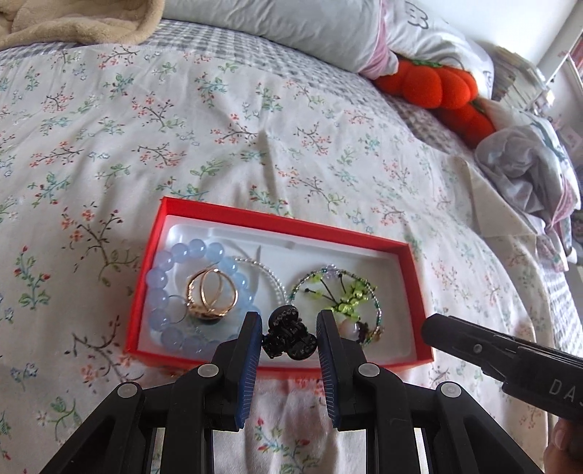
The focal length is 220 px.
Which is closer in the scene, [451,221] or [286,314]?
[286,314]

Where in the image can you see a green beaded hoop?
(342,295)

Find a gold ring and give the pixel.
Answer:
[211,295]

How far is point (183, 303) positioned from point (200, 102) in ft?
0.91

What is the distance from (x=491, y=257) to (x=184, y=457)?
48.7cm

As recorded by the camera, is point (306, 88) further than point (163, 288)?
Yes

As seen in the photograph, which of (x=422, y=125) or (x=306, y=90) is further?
(x=422, y=125)

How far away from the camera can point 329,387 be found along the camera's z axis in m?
0.08

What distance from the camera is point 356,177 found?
1.161ft

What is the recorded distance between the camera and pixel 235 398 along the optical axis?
69mm

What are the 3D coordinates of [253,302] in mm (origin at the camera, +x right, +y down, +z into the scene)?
(-23, 34, 155)

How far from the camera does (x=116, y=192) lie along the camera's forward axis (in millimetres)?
187

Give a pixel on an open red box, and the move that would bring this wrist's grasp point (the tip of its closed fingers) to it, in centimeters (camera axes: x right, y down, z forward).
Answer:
[276,224], offset (-1.0, -4.8, 4.0)

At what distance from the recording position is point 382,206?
1.032 ft

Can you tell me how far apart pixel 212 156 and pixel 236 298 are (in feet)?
0.60

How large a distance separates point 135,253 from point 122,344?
2.64 inches

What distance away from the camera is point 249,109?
324 mm

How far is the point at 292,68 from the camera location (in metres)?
0.41

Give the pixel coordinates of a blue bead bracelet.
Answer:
(160,284)

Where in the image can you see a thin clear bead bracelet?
(271,275)

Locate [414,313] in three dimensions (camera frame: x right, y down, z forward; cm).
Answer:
(8.7, 4.8, 17.3)

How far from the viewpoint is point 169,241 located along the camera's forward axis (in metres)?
0.15
